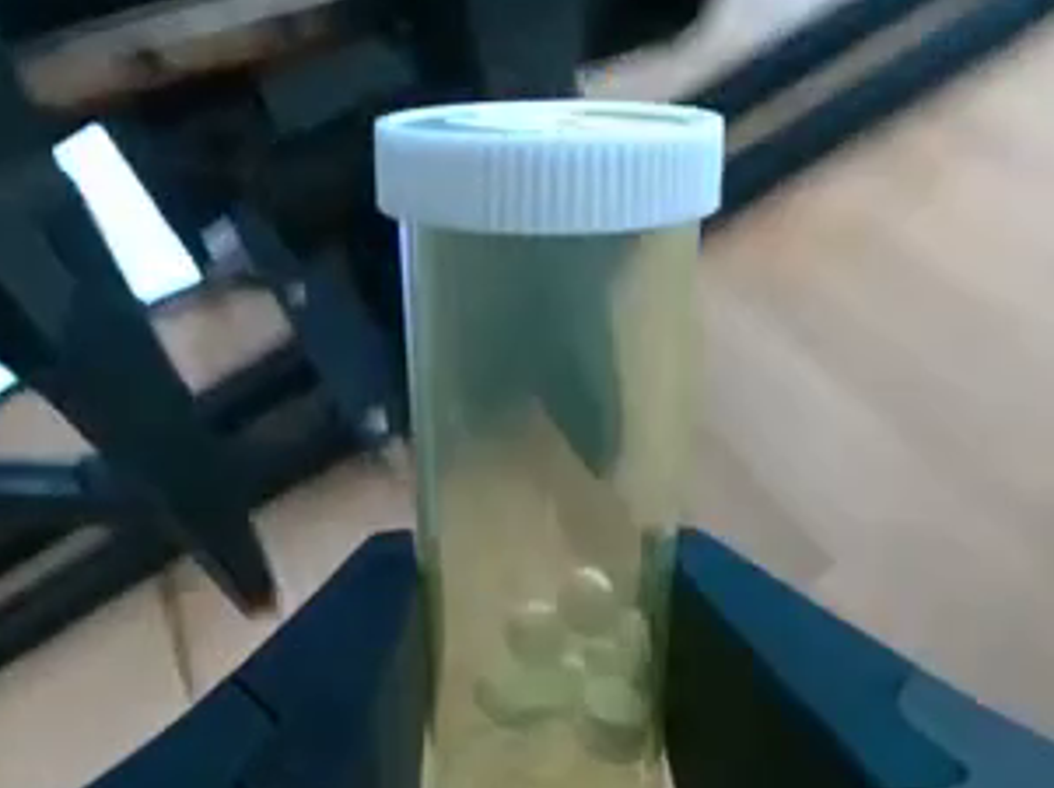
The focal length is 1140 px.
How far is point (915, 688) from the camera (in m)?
0.073
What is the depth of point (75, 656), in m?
0.491
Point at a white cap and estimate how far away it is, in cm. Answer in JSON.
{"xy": [544, 169], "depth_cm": 8.0}
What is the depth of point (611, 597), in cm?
9.3
